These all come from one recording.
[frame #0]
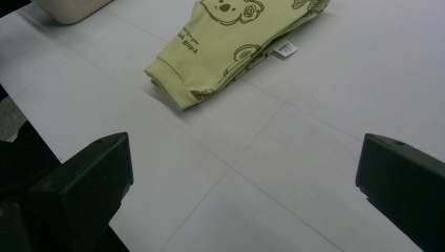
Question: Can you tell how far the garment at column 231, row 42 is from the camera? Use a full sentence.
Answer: The distance between the lens and the garment at column 231, row 42 is 26.9 centimeters.

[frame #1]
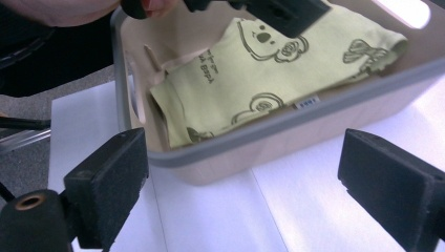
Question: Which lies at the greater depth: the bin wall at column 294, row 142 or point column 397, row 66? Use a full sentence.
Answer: Between the bin wall at column 294, row 142 and point column 397, row 66, the one lying at greater depth is point column 397, row 66.

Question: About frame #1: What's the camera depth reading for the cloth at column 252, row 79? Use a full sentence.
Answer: The distance from the camera to the cloth at column 252, row 79 is 22.9 centimeters.

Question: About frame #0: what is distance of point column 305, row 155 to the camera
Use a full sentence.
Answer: The range from the camera to point column 305, row 155 is 21.0 centimeters.

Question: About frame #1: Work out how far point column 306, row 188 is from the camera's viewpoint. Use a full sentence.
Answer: Measured from the camera, point column 306, row 188 is 19.9 centimeters away.

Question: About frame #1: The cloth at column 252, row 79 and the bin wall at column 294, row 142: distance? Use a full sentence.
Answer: The real-world distance between the cloth at column 252, row 79 and the bin wall at column 294, row 142 is approximately 8.0 centimeters.

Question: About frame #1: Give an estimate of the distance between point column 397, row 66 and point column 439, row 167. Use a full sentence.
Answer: The distance of point column 397, row 66 from point column 439, row 167 is about 10.0 centimeters.

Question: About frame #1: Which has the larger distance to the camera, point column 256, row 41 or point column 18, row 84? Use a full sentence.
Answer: Comparing how far point column 256, row 41 and point column 18, row 84 are from the camera, the farther is point column 18, row 84.

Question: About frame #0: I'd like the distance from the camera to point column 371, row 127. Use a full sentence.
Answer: In camera coordinates, point column 371, row 127 has a depth of 21.4 centimeters.

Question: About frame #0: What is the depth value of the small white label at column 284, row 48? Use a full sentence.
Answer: The small white label at column 284, row 48 sits 27.7 centimeters from the camera.

